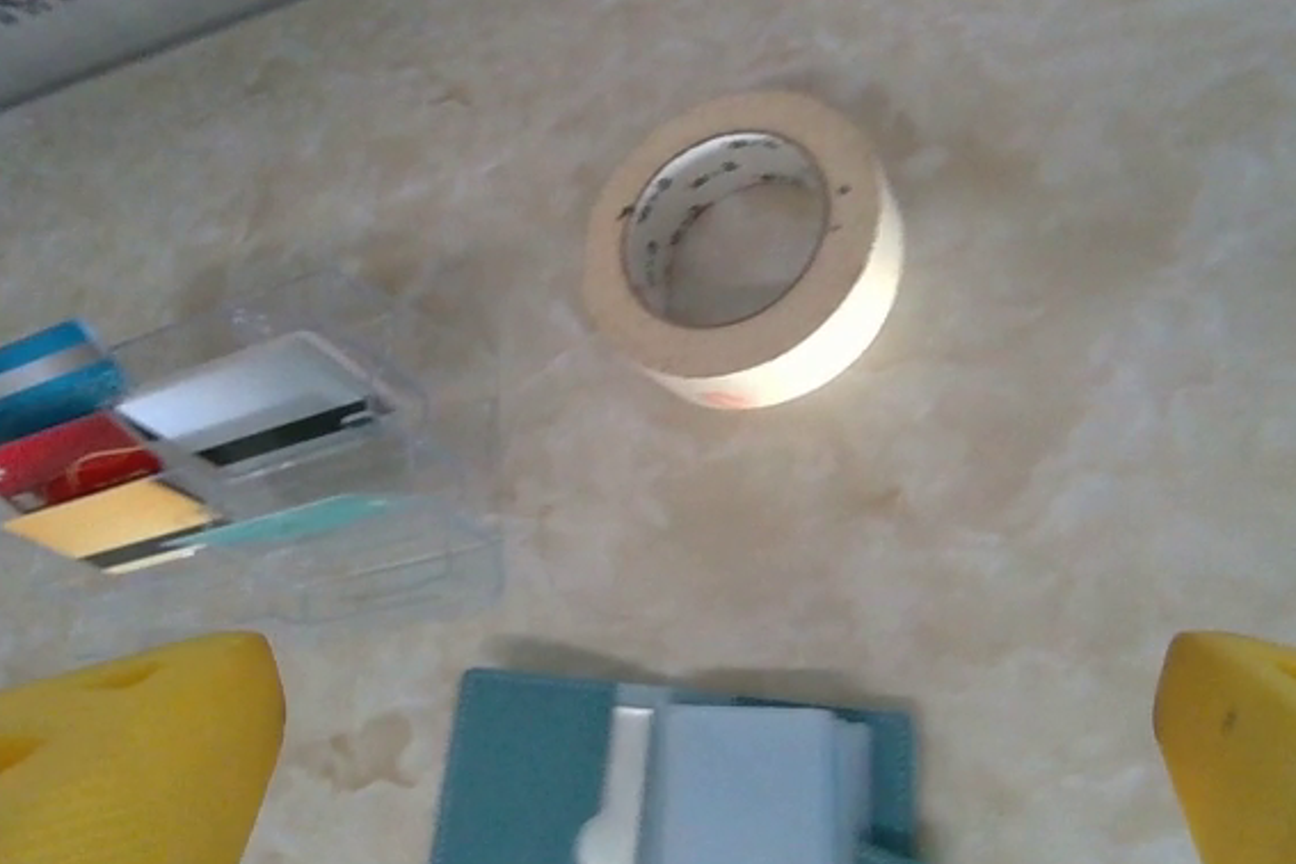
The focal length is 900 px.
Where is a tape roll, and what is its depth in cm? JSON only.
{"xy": [739, 142], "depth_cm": 34.2}
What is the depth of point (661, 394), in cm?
35.1
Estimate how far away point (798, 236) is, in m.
0.351
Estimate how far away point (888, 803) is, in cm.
26.3
